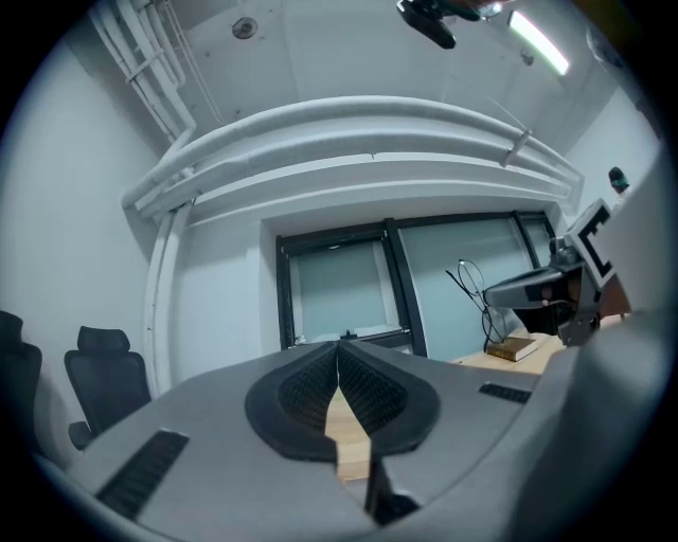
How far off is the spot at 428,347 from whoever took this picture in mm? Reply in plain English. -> Somewhere near 1022 millimeters.
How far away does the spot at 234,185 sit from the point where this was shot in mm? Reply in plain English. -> The camera is 986 millimeters from the spot at 234,185.
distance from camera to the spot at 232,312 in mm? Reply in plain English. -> Its depth is about 850 millimeters.
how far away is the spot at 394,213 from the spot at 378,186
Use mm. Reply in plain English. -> Around 254 millimeters, point to point.
